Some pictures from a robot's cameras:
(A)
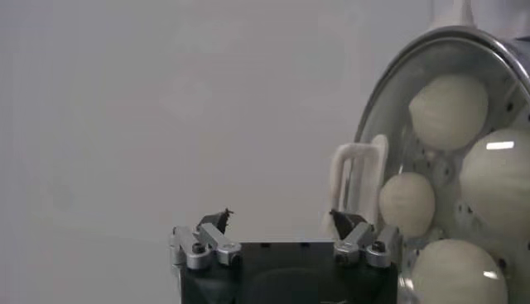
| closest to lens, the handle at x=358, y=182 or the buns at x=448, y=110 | the buns |
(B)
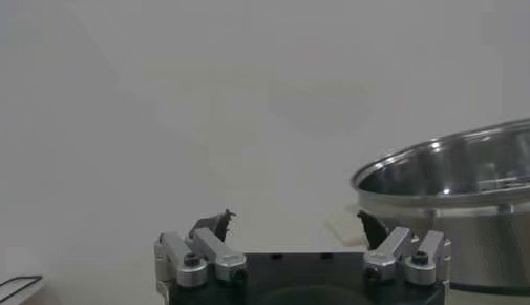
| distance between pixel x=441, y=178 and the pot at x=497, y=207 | 25.1 centimeters |
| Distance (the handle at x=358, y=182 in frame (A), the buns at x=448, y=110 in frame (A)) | 15.1 centimeters |
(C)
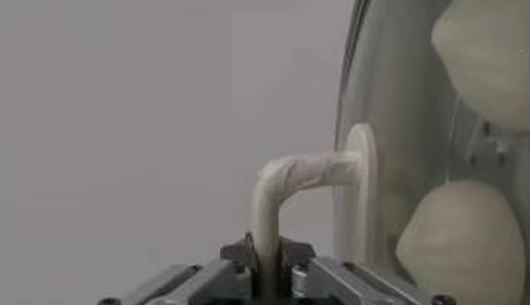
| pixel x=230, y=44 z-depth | 47.7 centimeters |
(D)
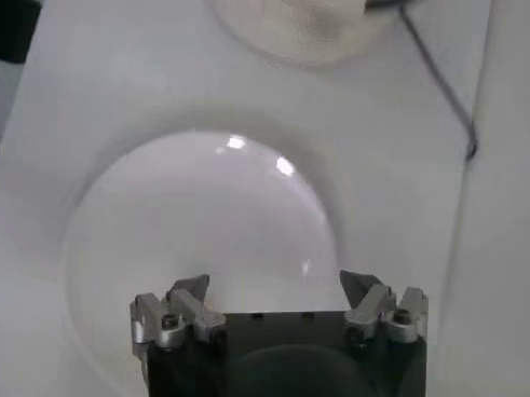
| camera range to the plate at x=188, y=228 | 42.9 centimeters |
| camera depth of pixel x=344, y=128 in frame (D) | 48.6 centimeters |
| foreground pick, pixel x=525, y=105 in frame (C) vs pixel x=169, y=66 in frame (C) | pixel x=525, y=105 in frame (C) |
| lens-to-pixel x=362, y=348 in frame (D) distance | 14.4 centimeters |
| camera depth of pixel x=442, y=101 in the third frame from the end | 62.1 centimeters |
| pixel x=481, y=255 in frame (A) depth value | 21.6 centimeters |
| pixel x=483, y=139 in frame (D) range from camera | 53.0 centimeters |
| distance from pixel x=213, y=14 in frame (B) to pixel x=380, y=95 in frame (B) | 32.5 centimeters |
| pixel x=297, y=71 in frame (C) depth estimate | 48.4 centimeters |
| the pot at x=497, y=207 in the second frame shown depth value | 22.2 centimeters |
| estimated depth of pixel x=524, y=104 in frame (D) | 55.1 centimeters |
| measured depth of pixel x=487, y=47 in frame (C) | 20.4 centimeters |
